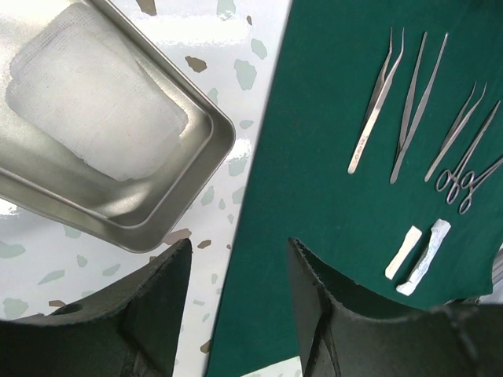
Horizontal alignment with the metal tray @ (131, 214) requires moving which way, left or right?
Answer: Left
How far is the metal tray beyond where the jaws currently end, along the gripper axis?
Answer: 3.1 centimetres
